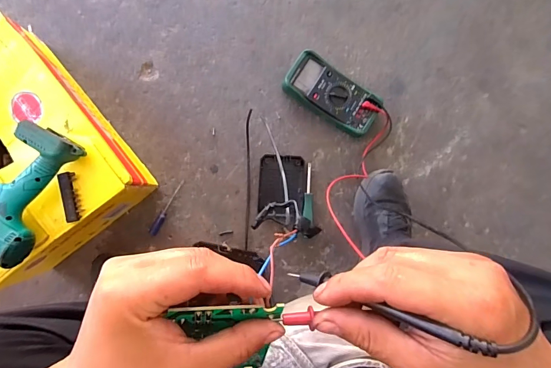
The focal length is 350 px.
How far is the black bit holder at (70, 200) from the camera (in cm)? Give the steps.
Opposite edges: (65, 171), (73, 223)
Physical size across the line of sight ≈ 7.7 cm
Size in pixels = √((73 − 65)² + (223 − 171)²) = 53 px
Depth = focal length × physical size ÷ size in pixels = 350 × 7.7 ÷ 53 = 50.8 cm
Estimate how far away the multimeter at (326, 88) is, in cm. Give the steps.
Opposite edges: (290, 67), (373, 125)
Physical size across the line of sight ≈ 21.0 cm
Size in pixels = √((373 − 290)² + (125 − 67)²) = 101 px
Depth = focal length × physical size ÷ size in pixels = 350 × 21.0 ÷ 101 = 72.8 cm
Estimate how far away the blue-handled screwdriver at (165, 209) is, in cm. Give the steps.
Opposite edges: (183, 180), (150, 236)
Physical size across the line of sight ≈ 13.2 cm
Size in pixels = √((183 − 150)² + (236 − 180)²) = 65 px
Depth = focal length × physical size ÷ size in pixels = 350 × 13.2 ÷ 65 = 71.1 cm
